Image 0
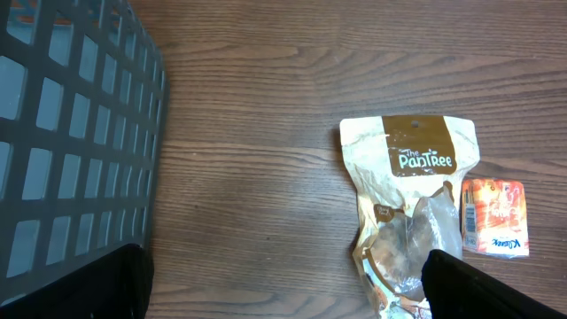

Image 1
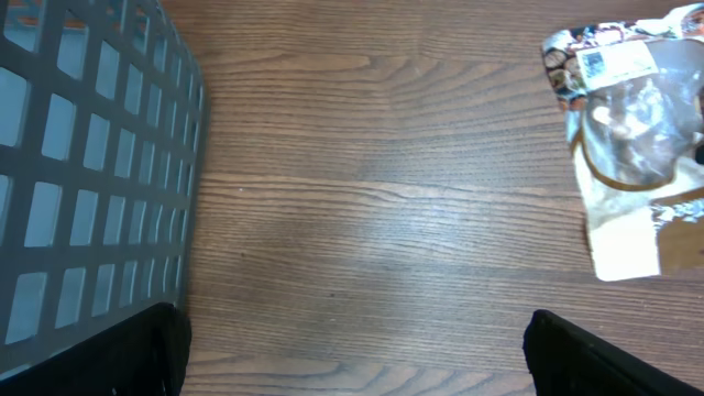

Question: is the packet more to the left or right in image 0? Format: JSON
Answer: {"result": "right"}

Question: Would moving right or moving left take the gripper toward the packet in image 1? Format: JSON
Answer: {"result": "right"}

